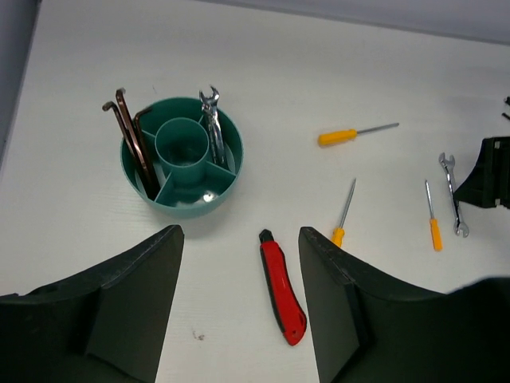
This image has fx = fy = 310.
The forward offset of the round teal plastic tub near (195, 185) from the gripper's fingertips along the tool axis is 20.0 cm.
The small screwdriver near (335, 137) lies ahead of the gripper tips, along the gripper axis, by 31.4 cm.
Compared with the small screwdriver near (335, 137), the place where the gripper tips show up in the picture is lower.
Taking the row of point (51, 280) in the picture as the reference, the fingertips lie above it.
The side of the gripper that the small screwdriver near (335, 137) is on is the right.
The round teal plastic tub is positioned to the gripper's left.
